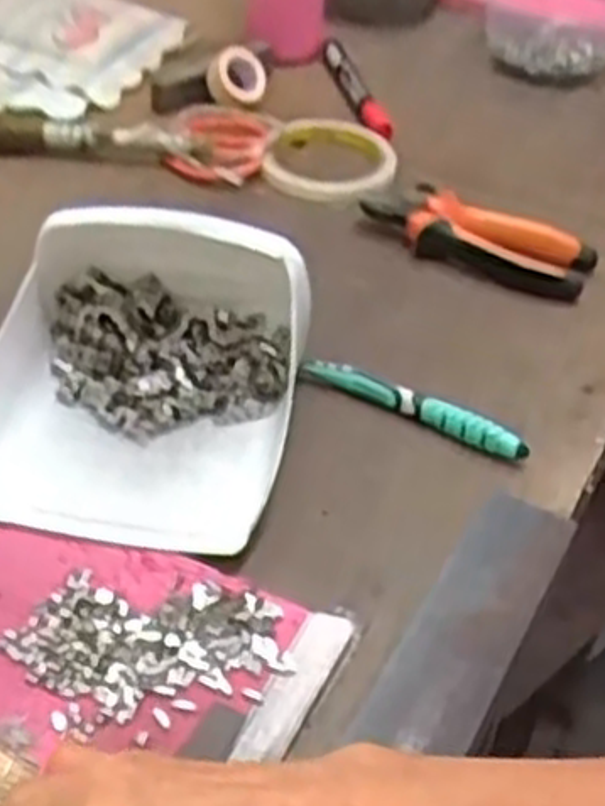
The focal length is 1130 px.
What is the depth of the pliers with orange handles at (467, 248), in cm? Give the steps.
Endpoints: (360, 203), (586, 278)
Physical size ~ 15.5 cm
Apparent size = sqrt((586 - 360)**2 + (278 - 203)**2) = 238 px
Depth = focal length * physical size / apparent size = 1130 * 15.5 / 238 = 73.6 cm
